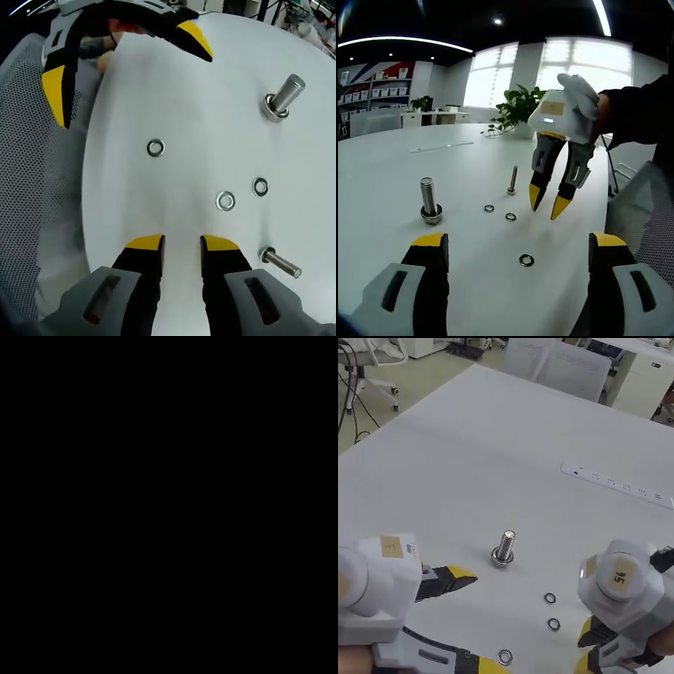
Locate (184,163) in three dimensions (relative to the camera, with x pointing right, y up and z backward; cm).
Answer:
(1.7, 0.5, -14.6)

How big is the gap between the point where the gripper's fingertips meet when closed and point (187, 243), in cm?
1.4

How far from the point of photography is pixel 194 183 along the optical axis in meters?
0.141

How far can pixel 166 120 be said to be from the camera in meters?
0.159

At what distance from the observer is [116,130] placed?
16.5 centimetres

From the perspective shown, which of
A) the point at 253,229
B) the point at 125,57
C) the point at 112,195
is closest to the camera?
the point at 253,229

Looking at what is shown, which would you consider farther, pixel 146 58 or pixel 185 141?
pixel 146 58

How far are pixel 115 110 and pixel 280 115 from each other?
7.97 inches

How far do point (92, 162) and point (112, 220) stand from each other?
0.071m

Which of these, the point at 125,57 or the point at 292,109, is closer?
the point at 292,109

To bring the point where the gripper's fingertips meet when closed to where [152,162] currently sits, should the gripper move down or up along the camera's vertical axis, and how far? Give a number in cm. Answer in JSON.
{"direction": "up", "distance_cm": 7.0}

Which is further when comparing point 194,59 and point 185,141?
point 194,59

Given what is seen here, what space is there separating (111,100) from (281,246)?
0.918 feet

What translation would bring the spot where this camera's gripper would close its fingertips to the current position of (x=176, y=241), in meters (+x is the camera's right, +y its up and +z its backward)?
(-0.003, -0.007, -0.008)

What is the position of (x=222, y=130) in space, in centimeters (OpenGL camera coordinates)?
(5.8, 4.1, -14.9)

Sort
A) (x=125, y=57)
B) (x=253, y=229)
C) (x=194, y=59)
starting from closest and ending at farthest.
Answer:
(x=253, y=229), (x=194, y=59), (x=125, y=57)

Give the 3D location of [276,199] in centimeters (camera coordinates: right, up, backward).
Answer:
(11.5, -3.3, -12.6)

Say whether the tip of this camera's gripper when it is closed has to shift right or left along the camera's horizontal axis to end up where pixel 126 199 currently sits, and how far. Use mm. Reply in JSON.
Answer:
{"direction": "left", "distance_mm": 54}

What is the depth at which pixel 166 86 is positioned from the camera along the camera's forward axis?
0.556ft

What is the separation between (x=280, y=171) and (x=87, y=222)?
0.230m

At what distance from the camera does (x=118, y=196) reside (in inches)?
5.85

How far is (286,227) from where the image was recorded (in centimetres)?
11.7

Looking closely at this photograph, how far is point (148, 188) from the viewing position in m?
0.146

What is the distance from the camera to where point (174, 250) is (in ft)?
0.427

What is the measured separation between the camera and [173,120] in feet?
0.517

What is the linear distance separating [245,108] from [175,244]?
0.561 feet

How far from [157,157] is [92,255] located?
140mm
